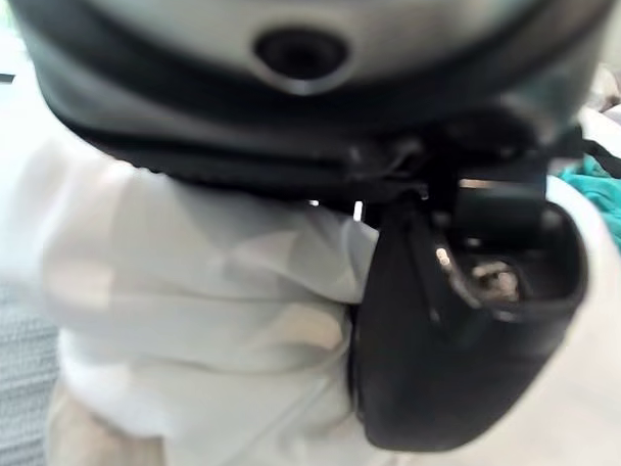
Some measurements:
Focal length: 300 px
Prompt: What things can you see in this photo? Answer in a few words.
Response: Gripper parts, pale fabric, teal fabric, grey floor

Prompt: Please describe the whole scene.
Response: A close-up view shows a grey and black device across the top, with a black gripper part hanging down from it. Rumpled pale fabric fills much of the area below and behind it. A bit of teal material shows at the right edge, and a grey textured surface shows at the lower left.

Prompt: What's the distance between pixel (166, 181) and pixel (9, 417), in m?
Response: 0.154 metres

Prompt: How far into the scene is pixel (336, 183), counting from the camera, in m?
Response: 0.062 metres

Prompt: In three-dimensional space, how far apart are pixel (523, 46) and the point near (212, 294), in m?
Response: 0.078 metres

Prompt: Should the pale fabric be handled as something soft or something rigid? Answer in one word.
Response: Soft

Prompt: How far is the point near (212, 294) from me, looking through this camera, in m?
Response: 0.080 metres

